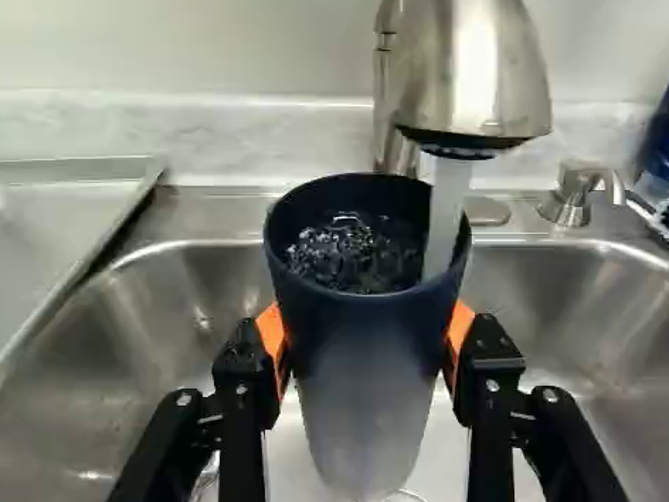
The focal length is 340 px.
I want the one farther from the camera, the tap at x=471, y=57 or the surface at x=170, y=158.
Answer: the surface at x=170, y=158
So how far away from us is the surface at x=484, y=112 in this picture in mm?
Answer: 89 mm
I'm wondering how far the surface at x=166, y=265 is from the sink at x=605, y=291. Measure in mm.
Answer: 442 mm
